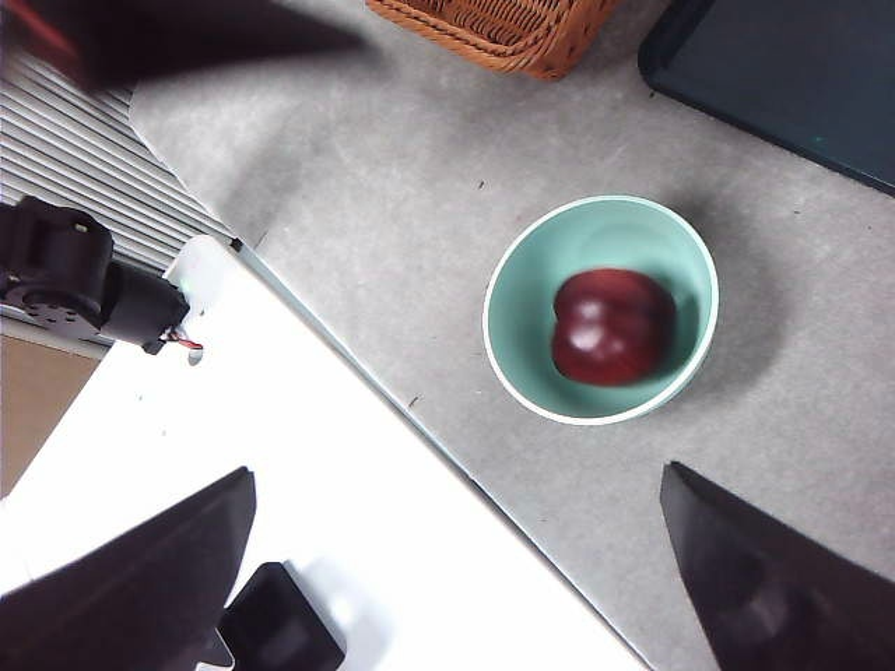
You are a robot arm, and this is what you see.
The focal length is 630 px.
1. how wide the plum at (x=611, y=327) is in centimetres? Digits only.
5.8
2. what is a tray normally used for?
it's used for carrying or holding things like food and dishes.
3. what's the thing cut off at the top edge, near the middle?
it's a brown wicker basket.
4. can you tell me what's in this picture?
a dark red fruit sits in a mint green bowl on a grey surface, with part of a wicker basket and a dark tray at the top and black robot parts around the edges.
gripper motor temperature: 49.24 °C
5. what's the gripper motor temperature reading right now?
49.24 °c
